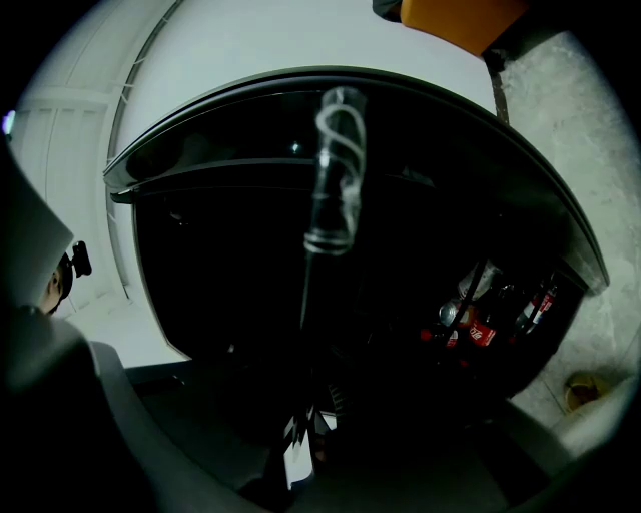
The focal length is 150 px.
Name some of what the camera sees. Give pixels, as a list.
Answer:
- shelf (240,240)

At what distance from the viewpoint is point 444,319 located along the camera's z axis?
30.2 cm
